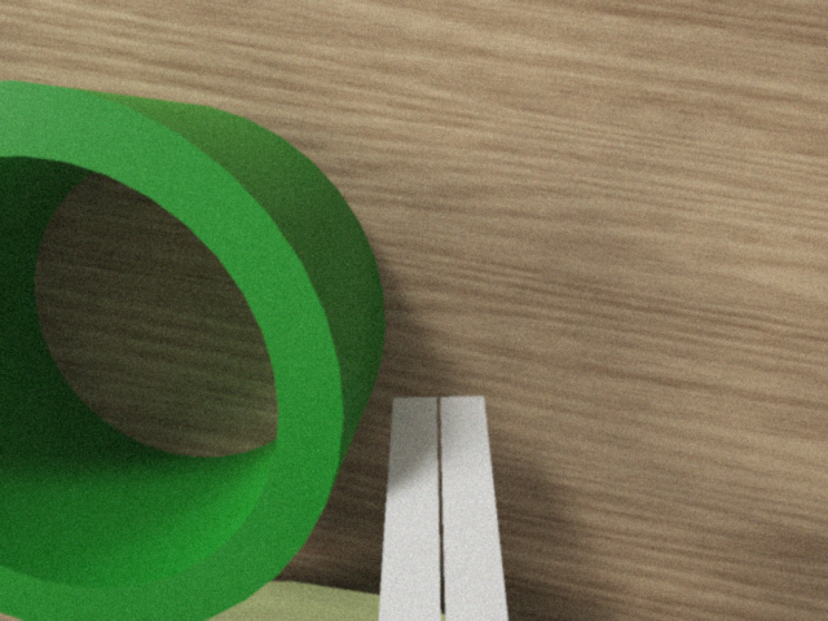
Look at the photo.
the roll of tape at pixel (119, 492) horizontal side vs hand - left
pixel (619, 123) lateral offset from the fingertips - right: 36 millimetres
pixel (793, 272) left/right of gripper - right
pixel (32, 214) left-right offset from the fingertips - left: 90 millimetres
